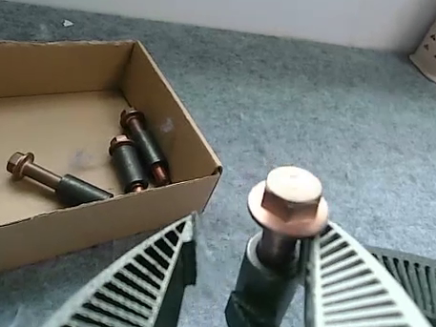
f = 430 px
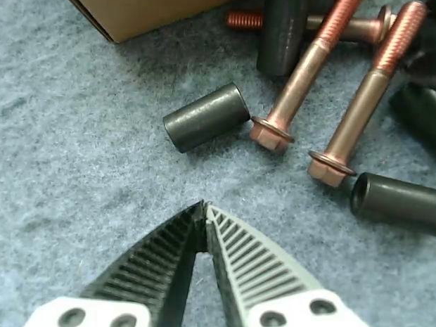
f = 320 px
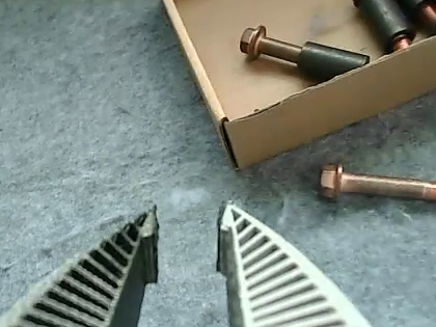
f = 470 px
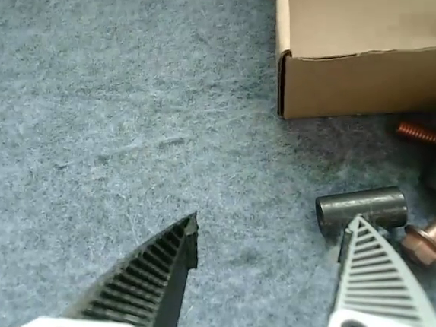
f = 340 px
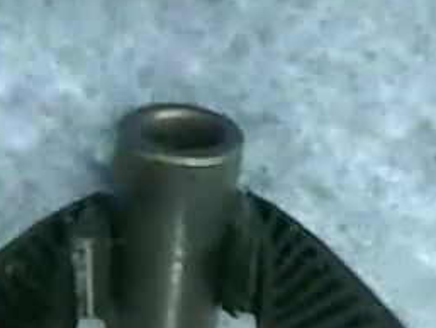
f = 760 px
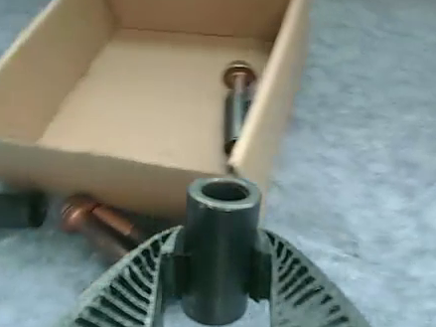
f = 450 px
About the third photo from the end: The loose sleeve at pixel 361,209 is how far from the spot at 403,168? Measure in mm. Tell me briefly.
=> ~37 millimetres
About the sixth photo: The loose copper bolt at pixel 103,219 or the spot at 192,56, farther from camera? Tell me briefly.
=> the spot at 192,56
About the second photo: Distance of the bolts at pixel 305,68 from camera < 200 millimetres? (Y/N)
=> Y
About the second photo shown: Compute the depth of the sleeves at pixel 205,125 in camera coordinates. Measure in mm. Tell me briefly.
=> Estimated at 130 millimetres.
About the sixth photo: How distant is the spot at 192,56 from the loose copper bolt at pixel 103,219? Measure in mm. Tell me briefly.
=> ~135 millimetres
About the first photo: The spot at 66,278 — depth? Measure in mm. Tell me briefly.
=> It's roughly 247 millimetres from the lens.
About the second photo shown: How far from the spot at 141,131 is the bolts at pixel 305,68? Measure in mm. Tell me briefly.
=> Around 78 millimetres, point to point.
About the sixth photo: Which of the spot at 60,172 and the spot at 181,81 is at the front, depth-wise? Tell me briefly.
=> It's the spot at 60,172.
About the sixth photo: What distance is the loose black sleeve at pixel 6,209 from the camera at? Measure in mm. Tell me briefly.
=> I'd say 235 millimetres.
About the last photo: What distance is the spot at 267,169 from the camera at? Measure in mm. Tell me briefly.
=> Its depth is about 227 millimetres.
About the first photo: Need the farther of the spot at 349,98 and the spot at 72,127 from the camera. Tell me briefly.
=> The spot at 349,98.
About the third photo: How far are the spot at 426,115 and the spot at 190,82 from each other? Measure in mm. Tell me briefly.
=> The distance is about 132 millimetres.
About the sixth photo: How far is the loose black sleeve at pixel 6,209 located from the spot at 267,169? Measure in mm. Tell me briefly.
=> 134 millimetres
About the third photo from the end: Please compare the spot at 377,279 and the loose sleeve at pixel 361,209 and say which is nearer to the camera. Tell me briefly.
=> the spot at 377,279
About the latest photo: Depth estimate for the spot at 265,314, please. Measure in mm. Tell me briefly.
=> 191 millimetres or so.
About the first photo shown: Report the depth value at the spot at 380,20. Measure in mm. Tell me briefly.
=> I'd say 621 millimetres.
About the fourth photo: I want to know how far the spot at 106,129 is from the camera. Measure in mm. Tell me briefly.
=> Depth: 201 millimetres.
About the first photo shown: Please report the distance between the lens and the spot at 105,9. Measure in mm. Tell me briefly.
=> The camera is 484 millimetres from the spot at 105,9.
